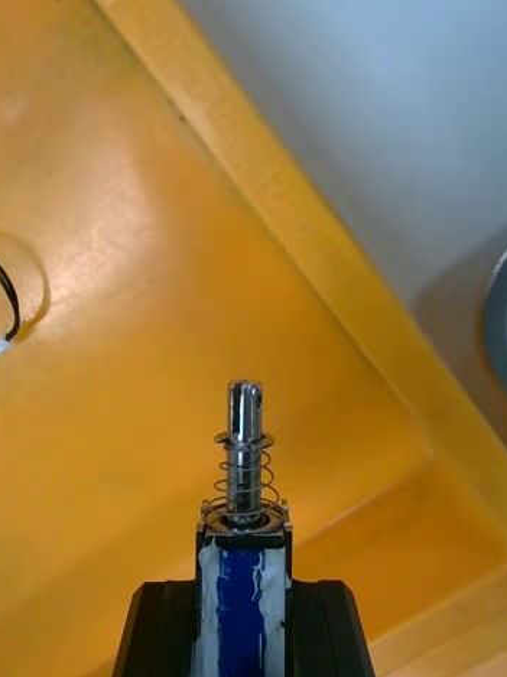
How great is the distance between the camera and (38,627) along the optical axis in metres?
0.276

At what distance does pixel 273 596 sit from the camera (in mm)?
91

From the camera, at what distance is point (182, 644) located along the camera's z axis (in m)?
0.085

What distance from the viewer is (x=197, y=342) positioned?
231mm

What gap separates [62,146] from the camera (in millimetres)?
209

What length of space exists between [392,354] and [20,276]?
14.9cm

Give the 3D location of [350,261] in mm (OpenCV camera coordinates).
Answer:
(26, -21, 153)

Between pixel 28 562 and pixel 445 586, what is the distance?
18.7cm

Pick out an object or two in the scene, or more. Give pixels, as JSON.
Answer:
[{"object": "black cable", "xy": [5, 280]}]

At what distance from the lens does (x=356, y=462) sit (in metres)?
0.245

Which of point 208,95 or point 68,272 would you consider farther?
point 68,272

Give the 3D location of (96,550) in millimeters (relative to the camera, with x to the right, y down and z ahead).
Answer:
(-73, 98, 262)

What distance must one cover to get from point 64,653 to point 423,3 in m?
0.324

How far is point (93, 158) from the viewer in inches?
8.28

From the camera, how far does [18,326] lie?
0.711 feet

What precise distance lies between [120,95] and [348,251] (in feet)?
0.363

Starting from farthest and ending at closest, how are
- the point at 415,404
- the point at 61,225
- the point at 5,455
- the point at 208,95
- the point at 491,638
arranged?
the point at 5,455 → the point at 61,225 → the point at 491,638 → the point at 415,404 → the point at 208,95

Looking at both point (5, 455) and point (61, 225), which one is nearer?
point (61, 225)
